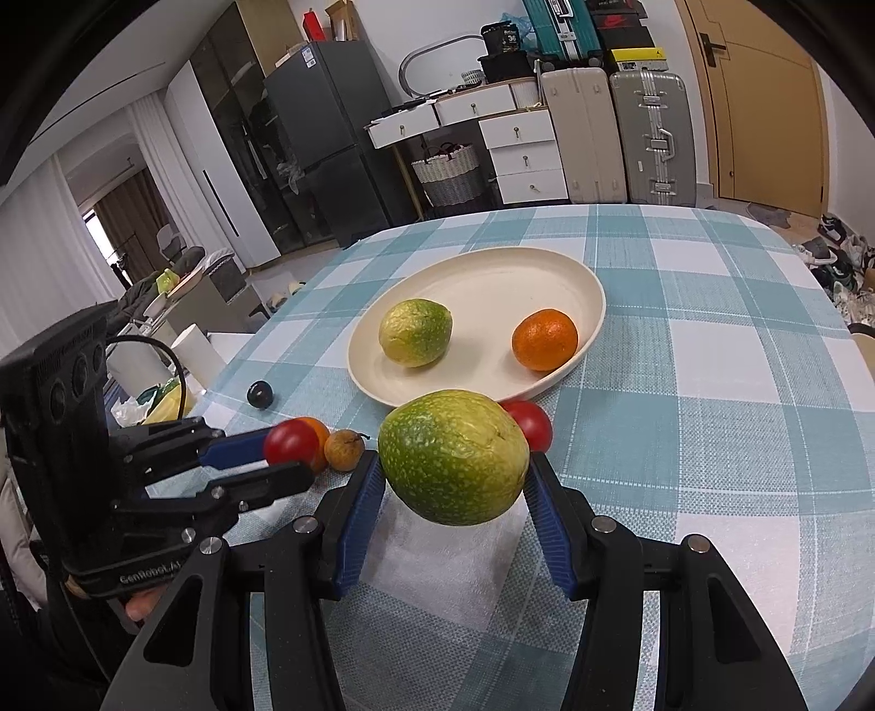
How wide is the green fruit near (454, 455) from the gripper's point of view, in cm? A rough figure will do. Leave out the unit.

5

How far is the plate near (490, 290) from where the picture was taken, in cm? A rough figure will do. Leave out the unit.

31

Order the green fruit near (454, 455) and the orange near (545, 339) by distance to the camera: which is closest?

green fruit

